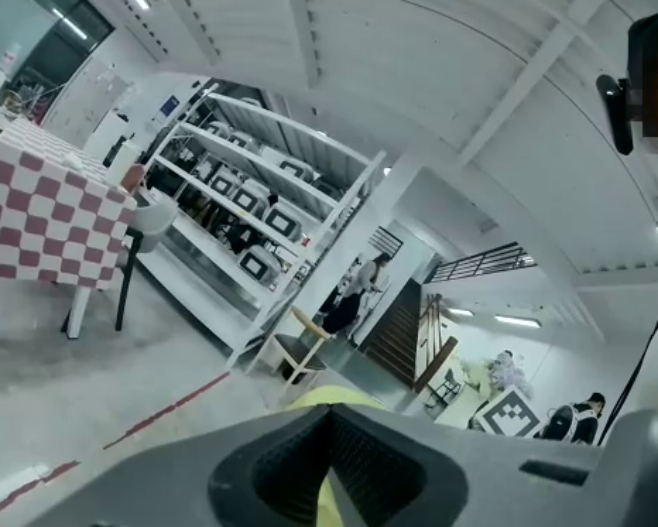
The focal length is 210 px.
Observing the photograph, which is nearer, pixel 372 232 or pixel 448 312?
pixel 372 232

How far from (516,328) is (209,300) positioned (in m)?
5.592

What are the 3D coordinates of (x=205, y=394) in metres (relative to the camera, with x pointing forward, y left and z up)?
(1.018, 0.754, -0.769)

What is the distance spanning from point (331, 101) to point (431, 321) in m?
4.508

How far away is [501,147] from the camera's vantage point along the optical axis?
5.459 ft

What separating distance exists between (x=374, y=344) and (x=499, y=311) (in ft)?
9.773

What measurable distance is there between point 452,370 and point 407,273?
8.448ft

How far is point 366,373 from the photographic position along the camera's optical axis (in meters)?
3.153

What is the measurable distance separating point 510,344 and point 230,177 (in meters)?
5.582

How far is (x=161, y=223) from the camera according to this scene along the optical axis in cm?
105.4

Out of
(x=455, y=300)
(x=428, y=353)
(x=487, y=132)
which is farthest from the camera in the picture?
(x=455, y=300)

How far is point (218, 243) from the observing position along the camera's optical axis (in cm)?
203.5

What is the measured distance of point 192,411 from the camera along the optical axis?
0.842 m

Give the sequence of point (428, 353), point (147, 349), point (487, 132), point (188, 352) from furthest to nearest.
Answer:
1. point (428, 353)
2. point (487, 132)
3. point (188, 352)
4. point (147, 349)

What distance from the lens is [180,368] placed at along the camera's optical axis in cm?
107.6

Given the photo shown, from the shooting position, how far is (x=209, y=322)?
5.037ft

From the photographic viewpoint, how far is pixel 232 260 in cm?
181.8

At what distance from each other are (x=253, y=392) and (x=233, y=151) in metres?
2.019

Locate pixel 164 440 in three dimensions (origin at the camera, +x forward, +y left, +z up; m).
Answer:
(0.587, 0.729, -0.739)

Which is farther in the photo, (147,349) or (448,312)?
(448,312)

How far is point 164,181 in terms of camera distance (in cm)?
447.1

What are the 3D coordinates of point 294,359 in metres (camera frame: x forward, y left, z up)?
(1.334, 0.236, -0.647)

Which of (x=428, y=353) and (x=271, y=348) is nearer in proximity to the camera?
(x=271, y=348)
